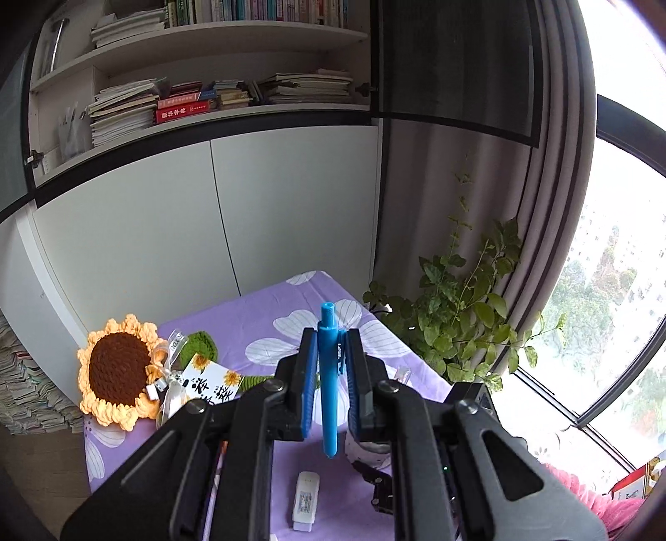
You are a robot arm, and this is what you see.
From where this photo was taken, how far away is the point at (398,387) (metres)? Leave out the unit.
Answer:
0.08
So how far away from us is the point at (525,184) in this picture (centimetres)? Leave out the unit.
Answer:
50
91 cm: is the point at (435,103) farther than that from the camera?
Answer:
no
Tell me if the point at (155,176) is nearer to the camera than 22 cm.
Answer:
no
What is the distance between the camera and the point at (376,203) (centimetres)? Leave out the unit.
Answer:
89
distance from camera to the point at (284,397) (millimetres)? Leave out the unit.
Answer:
79
